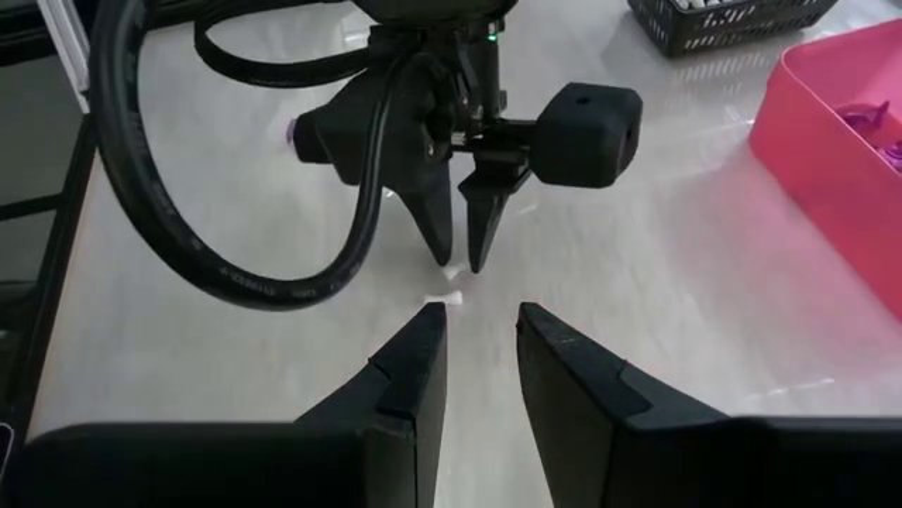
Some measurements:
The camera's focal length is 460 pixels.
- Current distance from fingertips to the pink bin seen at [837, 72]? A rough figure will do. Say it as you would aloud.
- Thirty-five centimetres
